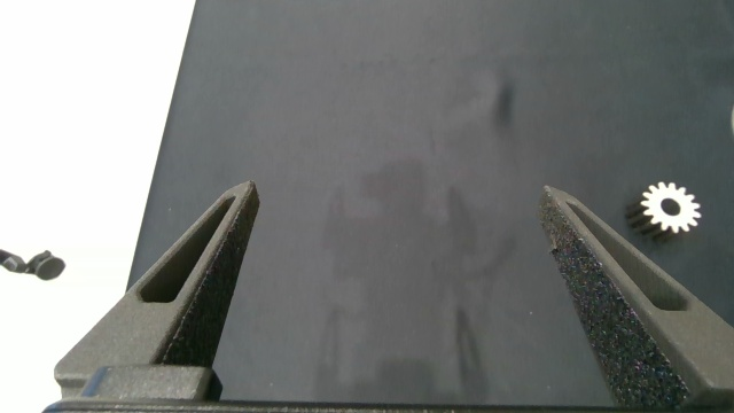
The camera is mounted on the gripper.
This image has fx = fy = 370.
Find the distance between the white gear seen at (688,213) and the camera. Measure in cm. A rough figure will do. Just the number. 29
